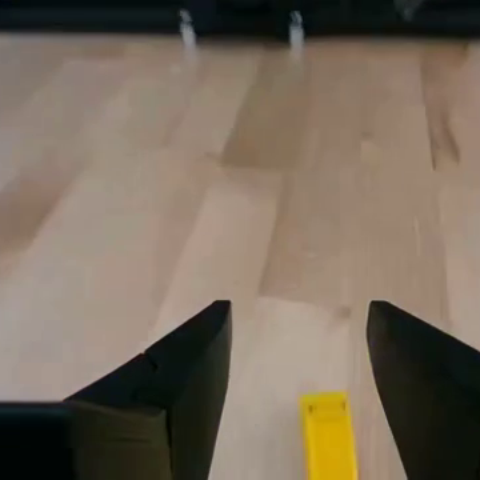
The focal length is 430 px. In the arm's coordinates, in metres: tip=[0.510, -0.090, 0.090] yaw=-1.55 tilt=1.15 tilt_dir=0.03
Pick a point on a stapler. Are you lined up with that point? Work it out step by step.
Stapler: pixel (326, 434)
Spot straight below the gripper: (291, 448)
Gap right in the image ≈ 0.012 m
Gap up in the image ≈ -0.001 m
Image right, in the arm's axes = (cos(yaw), sin(yaw)) = (cos(-1.55), sin(-1.55)) = (0.021, -1.000)
Image up, in the arm's axes = (-sin(yaw), cos(yaw)) = (1.000, 0.021)
Move = gap right × image right + gap up × image up = 0.012 × (0.021, -1.000) + (-0.001) × (1.000, 0.021) = (-0.001, -0.012) m
Goal = tip + move = (0.510, -0.090) + (-0.001, -0.012) = (0.509, -0.102) m
Length of the move = √((-0.001)² + (-0.012)²) = 0.012 m
Lined up (within 0.02 m)? 0.012 < 0.02, so yes
